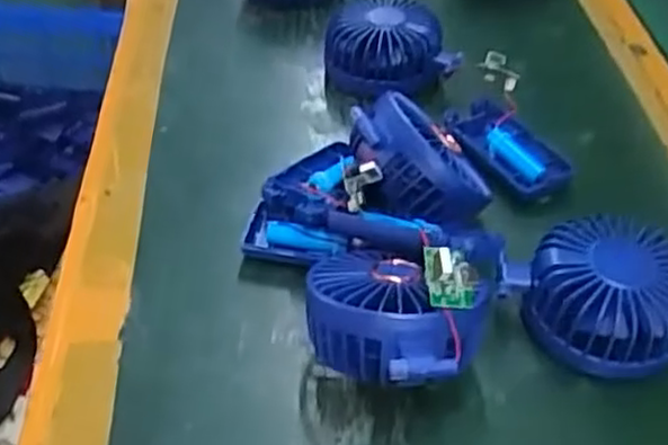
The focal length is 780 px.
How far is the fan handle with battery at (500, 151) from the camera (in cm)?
51.9
